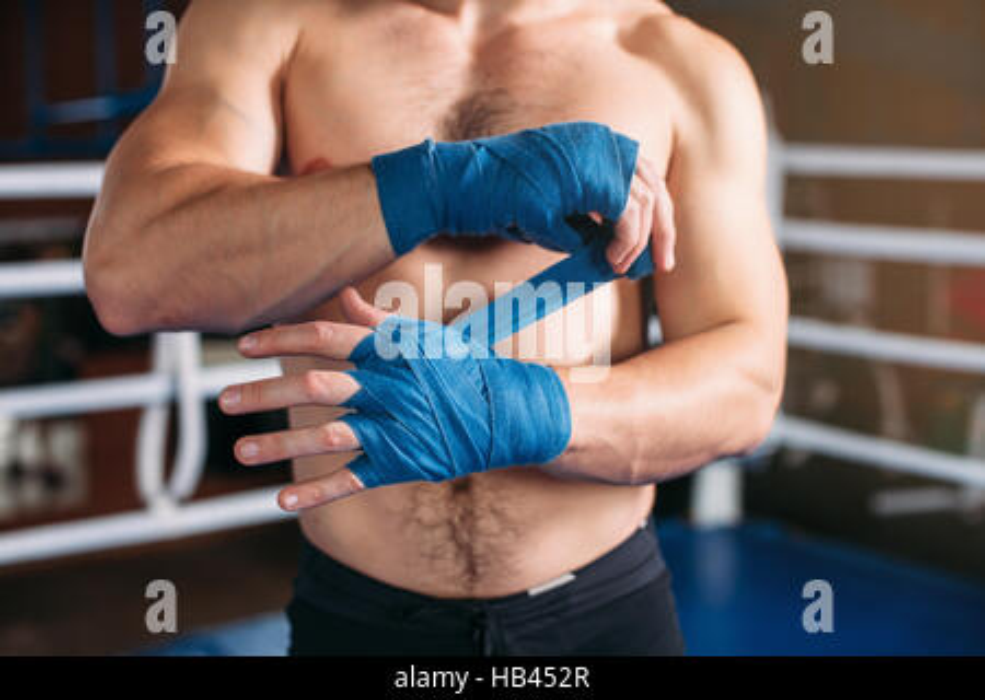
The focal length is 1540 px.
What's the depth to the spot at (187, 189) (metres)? 1.14 m
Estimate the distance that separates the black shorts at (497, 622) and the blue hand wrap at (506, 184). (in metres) 0.40 m
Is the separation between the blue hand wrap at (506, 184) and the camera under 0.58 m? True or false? false
